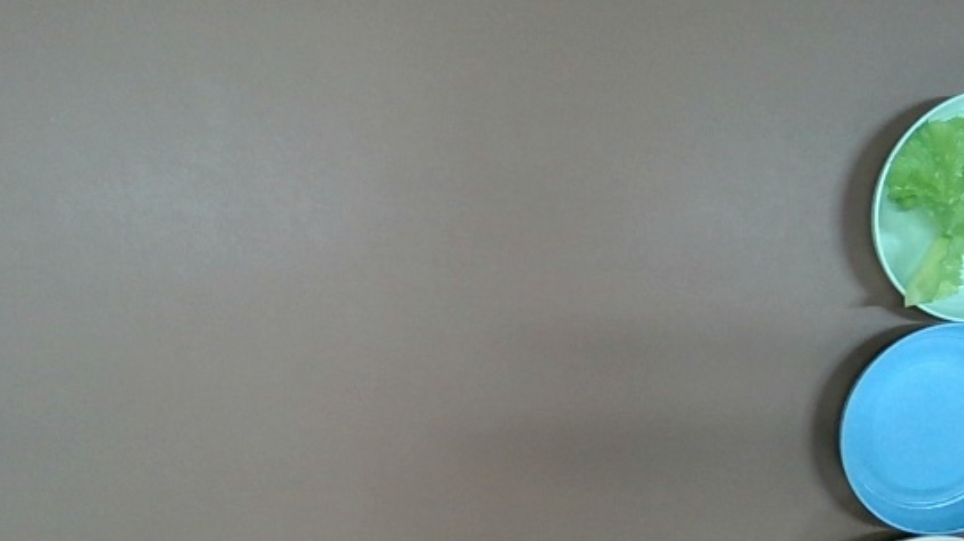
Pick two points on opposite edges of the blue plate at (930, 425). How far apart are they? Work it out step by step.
Physical size ≈ 19.6 cm
Edges: (930, 327), (930, 532)
Size in pixels = 532 - 327 = 205 px
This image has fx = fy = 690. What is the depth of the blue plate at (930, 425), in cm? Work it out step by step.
Depth = focal length * physical size / size in pixels = 690 * 19.6 / 205 = 66.0 cm
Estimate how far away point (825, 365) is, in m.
0.64
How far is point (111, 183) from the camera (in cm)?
58.6
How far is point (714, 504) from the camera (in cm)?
65.2
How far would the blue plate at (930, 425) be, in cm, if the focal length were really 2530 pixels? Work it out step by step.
Depth = focal length * physical size / size in pixels = 2530 * 19.6 / 205 = 241.9 cm
